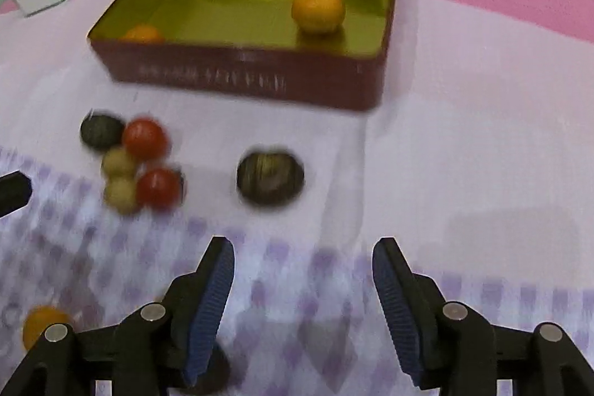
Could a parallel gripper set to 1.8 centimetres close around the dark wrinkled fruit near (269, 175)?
no
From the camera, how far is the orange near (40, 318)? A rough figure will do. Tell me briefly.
Around 14 centimetres.
